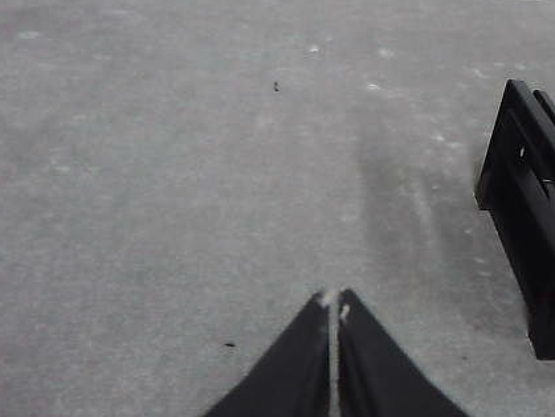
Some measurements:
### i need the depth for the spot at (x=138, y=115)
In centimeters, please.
42.0 cm

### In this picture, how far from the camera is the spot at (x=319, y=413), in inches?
4.1 in

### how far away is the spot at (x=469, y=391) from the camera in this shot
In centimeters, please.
24.8 cm

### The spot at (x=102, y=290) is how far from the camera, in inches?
11.4 in

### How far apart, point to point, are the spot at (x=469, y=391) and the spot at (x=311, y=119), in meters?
0.232 m

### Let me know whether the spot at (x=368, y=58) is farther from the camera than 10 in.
yes

